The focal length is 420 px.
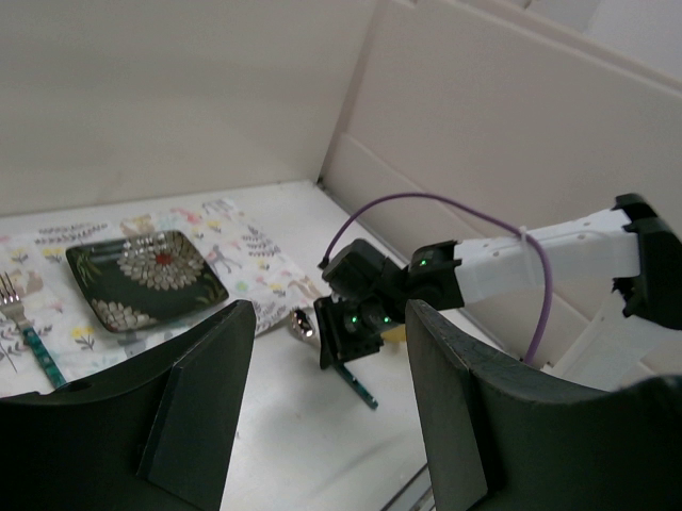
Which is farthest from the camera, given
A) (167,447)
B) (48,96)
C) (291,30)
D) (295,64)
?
(295,64)

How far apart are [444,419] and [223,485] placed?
2.47 inches

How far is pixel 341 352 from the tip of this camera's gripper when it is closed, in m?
0.45

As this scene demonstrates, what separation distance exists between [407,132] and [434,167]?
0.11m

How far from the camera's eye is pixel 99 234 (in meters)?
0.71

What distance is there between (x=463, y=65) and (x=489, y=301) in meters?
0.51

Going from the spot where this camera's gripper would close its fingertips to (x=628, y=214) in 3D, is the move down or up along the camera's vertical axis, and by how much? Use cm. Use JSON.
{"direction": "up", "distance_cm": 6.5}

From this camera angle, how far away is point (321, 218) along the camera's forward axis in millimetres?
1011

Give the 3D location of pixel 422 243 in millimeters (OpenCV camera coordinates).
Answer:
(191, -45, 1020)

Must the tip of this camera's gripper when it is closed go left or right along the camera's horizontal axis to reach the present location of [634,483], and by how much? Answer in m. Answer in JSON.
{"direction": "right", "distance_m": 0.032}

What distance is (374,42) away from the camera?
3.178 feet

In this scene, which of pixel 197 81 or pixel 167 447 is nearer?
pixel 167 447

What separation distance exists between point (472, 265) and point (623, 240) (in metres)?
0.15

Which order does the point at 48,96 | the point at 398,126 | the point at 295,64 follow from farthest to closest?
1. the point at 398,126
2. the point at 295,64
3. the point at 48,96

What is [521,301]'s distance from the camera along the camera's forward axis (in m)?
0.88

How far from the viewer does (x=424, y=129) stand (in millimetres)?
943

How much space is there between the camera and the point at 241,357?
13.2 cm

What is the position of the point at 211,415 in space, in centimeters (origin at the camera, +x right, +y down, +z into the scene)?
(-3.3, 3.8, 10.2)

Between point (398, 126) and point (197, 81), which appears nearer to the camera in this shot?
point (197, 81)

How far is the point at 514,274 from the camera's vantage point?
45.1 cm

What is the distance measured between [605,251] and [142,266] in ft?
2.13

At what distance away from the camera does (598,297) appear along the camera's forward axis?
2.556ft

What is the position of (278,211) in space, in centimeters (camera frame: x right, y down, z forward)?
(-15.2, -11.6, 96.8)

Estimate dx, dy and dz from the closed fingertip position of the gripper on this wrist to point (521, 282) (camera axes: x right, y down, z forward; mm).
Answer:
(199, 7, 301)

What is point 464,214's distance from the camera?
3.051ft

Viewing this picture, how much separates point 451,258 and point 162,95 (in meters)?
0.57
